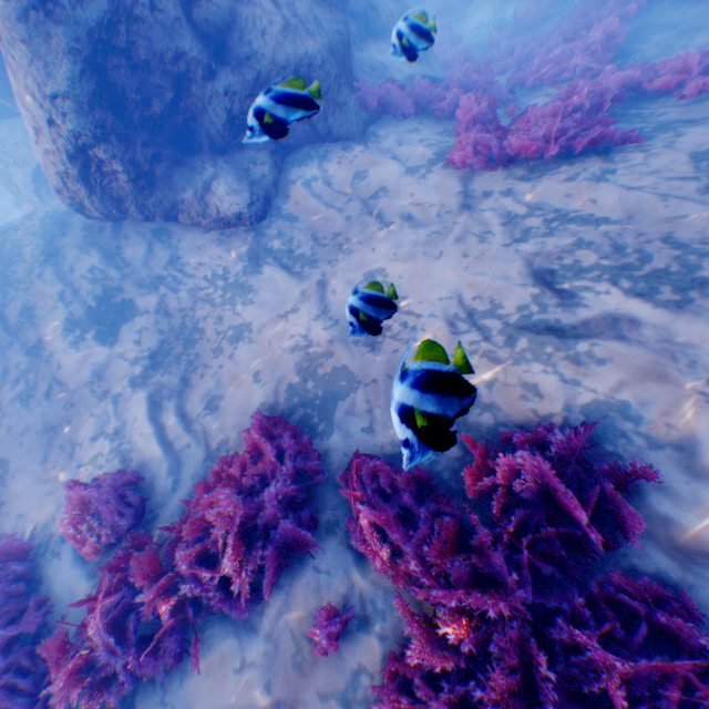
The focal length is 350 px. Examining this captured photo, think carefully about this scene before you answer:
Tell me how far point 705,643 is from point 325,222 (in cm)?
700

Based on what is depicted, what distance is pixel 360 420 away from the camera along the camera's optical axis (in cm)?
426

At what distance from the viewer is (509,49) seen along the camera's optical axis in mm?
11953

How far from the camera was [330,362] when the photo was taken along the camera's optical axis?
16.2 ft

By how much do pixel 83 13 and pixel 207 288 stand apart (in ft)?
14.8

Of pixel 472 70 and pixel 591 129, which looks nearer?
pixel 591 129

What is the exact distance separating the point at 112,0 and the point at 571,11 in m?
14.3

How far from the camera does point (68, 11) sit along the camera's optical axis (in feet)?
18.0

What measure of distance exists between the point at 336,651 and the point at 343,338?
3.47 metres

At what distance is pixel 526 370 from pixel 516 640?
7.90ft

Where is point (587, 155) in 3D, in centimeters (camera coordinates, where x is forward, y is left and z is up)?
(547, -360, 307)

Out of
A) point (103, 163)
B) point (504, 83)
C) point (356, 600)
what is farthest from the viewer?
point (504, 83)

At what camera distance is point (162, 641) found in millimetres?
3551

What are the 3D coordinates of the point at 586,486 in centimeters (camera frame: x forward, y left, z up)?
(304, -199, -113)

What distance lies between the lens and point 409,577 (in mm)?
3107

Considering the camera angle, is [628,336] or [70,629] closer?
[628,336]

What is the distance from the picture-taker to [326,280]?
598cm

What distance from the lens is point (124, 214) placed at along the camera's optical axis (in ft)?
24.9

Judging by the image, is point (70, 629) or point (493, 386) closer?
point (493, 386)

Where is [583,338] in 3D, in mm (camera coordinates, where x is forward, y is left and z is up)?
(3744, -2416, 170)

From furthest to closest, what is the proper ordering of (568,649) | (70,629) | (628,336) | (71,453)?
1. (71,453)
2. (70,629)
3. (628,336)
4. (568,649)

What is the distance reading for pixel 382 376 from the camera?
14.7ft

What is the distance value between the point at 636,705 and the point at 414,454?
7.30 ft
